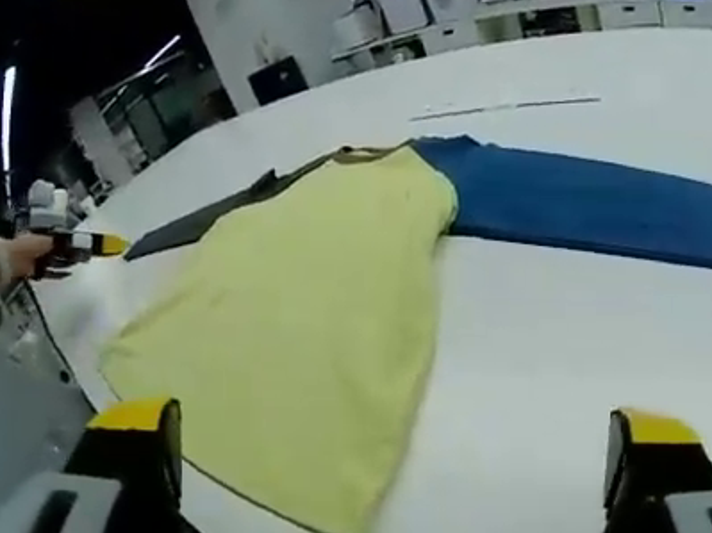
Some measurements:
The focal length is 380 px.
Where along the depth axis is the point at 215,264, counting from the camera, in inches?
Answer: Its depth is about 15.8 inches.
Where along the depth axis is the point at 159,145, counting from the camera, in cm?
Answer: It's about 510.2 centimetres away.
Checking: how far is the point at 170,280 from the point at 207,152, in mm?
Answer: Around 793 millimetres.
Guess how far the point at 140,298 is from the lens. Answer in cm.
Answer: I'd estimate 43.3 centimetres.
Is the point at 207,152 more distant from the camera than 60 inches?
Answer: nope
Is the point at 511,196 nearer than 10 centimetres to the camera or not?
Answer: nope
